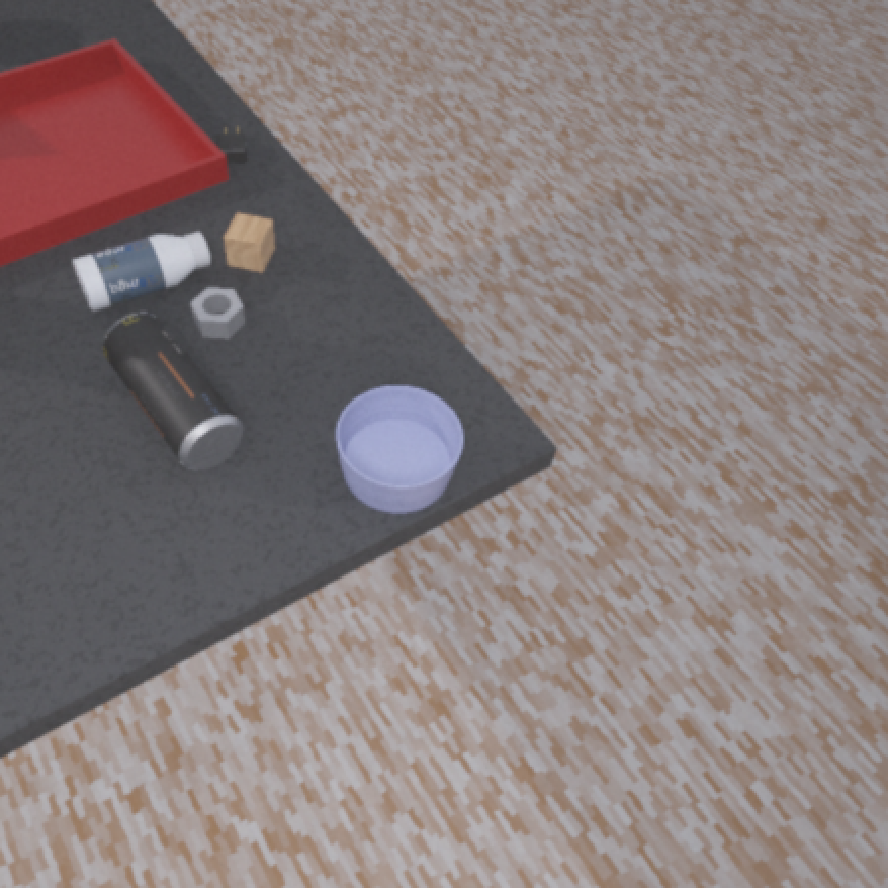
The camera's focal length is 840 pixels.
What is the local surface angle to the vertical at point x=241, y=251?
1°
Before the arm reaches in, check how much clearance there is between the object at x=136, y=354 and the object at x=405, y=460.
2.8 inches
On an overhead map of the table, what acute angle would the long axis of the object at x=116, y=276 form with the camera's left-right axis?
31°
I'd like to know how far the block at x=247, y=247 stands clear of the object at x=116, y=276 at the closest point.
0.7 inches
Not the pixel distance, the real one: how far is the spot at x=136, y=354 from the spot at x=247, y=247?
6.6 inches
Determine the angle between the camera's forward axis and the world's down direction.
37°
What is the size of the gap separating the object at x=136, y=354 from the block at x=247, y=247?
4.4 inches
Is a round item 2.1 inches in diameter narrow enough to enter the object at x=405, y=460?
yes
